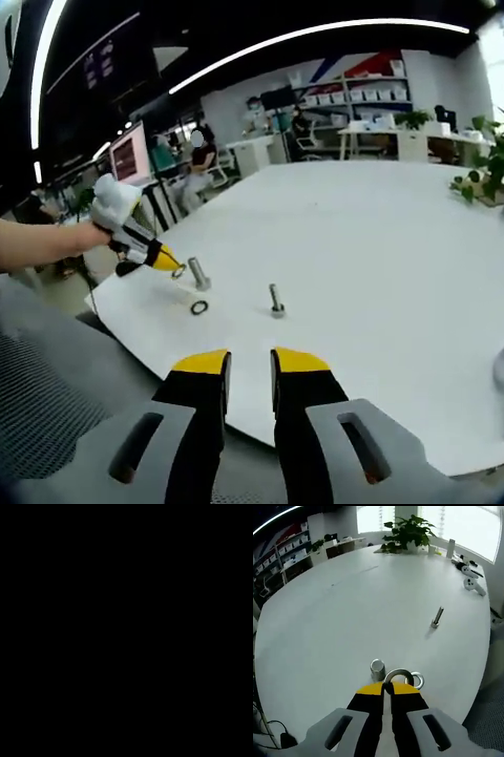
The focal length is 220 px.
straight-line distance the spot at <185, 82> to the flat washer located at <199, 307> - 5.83 m
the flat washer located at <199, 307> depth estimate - 0.39 m
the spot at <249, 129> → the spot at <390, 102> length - 3.59 m
